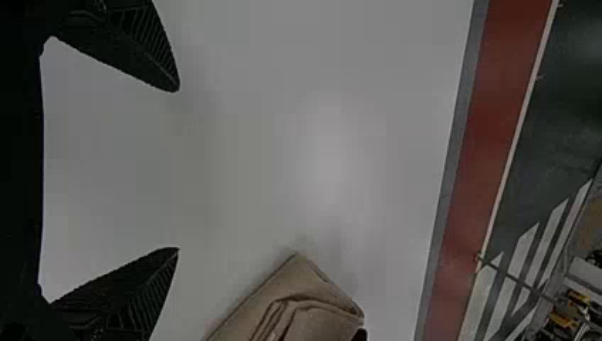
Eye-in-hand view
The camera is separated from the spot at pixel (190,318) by 34.0 cm.
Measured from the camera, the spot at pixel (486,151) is 240.2 cm away.
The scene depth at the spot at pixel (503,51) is 203.9 cm.
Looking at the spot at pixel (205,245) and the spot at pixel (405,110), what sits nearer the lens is the spot at pixel (205,245).
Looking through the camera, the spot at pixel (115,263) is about 27.2 cm away.
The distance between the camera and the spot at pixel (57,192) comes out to 22.7 cm.
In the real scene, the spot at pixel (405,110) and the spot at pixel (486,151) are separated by 238.2 cm, point to point.
